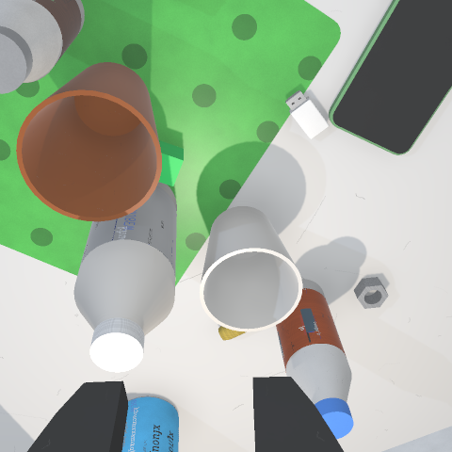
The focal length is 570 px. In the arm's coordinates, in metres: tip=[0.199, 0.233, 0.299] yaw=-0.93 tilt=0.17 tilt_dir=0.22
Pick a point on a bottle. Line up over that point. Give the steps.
Bottle: pixel (20, 41)
Where the gripper would land: (185, 25)
Error right in the image ≈ -0.079 m
Error up in the image ≈ 0.021 m, after correcting for the viewing angle (in raw pixels, the point is below the landing spot)
Image right, in the arm's axes = (cos(yaw), sin(yaw)) = (cos(-0.93), sin(-0.93)) = (0.598, -0.802)
Image up, in the arm's axes = (-sin(yaw), cos(yaw)) = (0.802, 0.598)
Move = error right × image right + error up × image up = -0.079 × (0.598, -0.802) + 0.021 × (0.802, 0.598) = (-0.030, 0.076) m
New position = tip + move = (0.199, 0.233) + (-0.030, 0.076) = (0.169, 0.309) m
Distance to move = √((-0.030)² + 0.076²) = 0.082 m
Lined up to begin with (within 0.02 m)? 0.082 ≥ 0.02, so no
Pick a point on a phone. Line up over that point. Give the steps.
Phone: pixel (411, 69)
Where the gripper would land: (185, 25)
Error right in the image ≈ 0.167 m
Error up in the image ≈ -0.037 m
Image right, in the arm's axes = (cos(yaw), sin(yaw)) = (cos(-0.93), sin(-0.93)) = (0.598, -0.802)
Image up, in the arm's axes = (-sin(yaw), cos(yaw)) = (0.802, 0.598)
Move = error right × image right + error up × image up = 0.167 × (0.598, -0.802) + (-0.037) × (0.802, 0.598) = (0.070, -0.156) m
New position = tip + move = (0.199, 0.233) + (0.070, -0.156) = (0.269, 0.077) m
Distance to move = √(0.070² + (-0.156)²) = 0.171 m
Lined up to begin with (within 0.02 m)? 0.171 ≥ 0.02, so no
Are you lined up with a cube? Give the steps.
Cube: pixel (170, 163)
Where the gripper would land: (185, 25)
Error right in the image ≈ -0.018 m
Error up in the image ≈ -0.095 m
Image right, in the arm's axes = (cos(yaw), sin(yaw)) = (cos(-0.93), sin(-0.93)) = (0.598, -0.802)
Image up, in the arm's axes = (-sin(yaw), cos(yaw)) = (0.802, 0.598)
Move = error right × image right + error up × image up = -0.018 × (0.598, -0.802) + (-0.095) × (0.802, 0.598) = (-0.087, -0.042) m
New position = tip + move = (0.199, 0.233) + (-0.087, -0.042) = (0.112, 0.191) m
Distance to move = √((-0.087)² + (-0.042)²) = 0.097 m
Lined up (within 0.02 m)? 0.097 ≥ 0.02, so no
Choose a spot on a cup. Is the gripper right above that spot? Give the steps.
Cup: pixel (92, 145)
Where the gripper would land: (185, 25)
Error right in the image ≈ -0.074 m
Error up in the image ≈ -0.077 m
Image right, in the arm's axes = (cos(yaw), sin(yaw)) = (cos(-0.93), sin(-0.93)) = (0.598, -0.802)
Image up, in the arm's axes = (-sin(yaw), cos(yaw)) = (0.802, 0.598)
Move = error right × image right + error up × image up = -0.074 × (0.598, -0.802) + (-0.077) × (0.802, 0.598) = (-0.106, 0.013) m
New position = tip + move = (0.199, 0.233) + (-0.106, 0.013) = (0.093, 0.246) m
Distance to move = √((-0.106)² + 0.013²) = 0.107 m
Lined up (within 0.02 m)? 0.107 ≥ 0.02, so no
